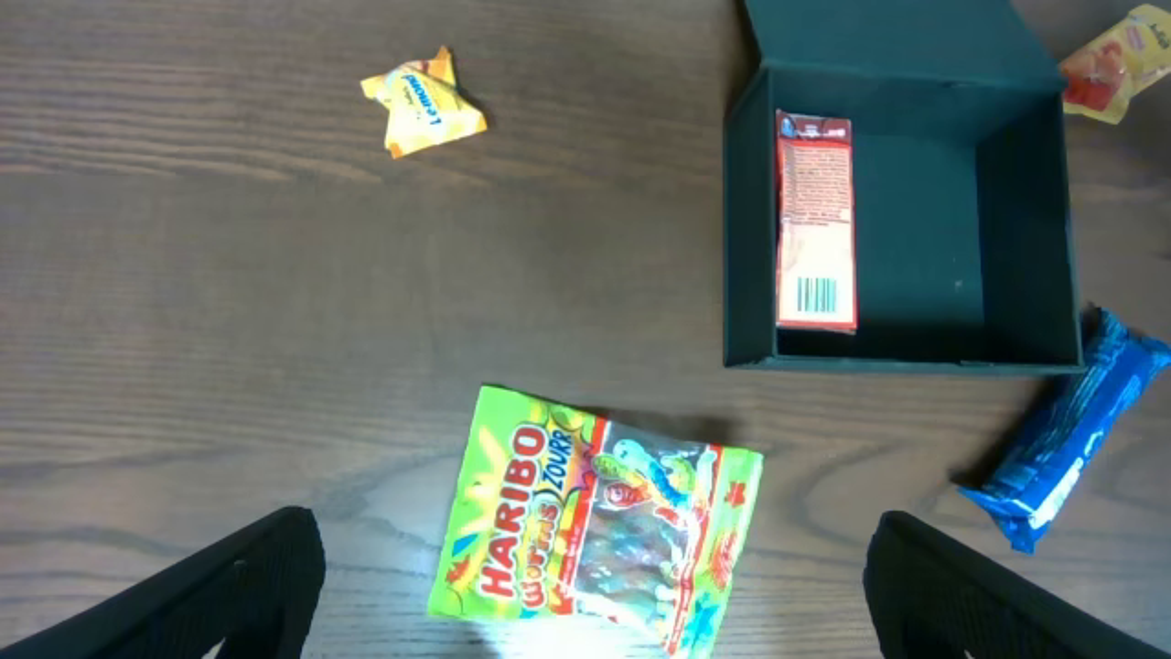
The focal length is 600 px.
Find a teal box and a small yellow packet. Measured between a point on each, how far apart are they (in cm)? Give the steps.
Teal box: at (934, 70), depth ≈ 37.1 cm
Small yellow packet: at (436, 118), depth ≈ 38.0 cm
Difference in the image plane ≈ 31.6 cm
Depth difference = 38.0 - 37.1 = 0.9 cm
Straight-line distance = √(difference in the image plane² + depth difference²) = √(31.6² + 0.9²) = 31.6 cm
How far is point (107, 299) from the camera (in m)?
0.385
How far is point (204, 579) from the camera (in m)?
0.069
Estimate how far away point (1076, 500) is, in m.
0.425
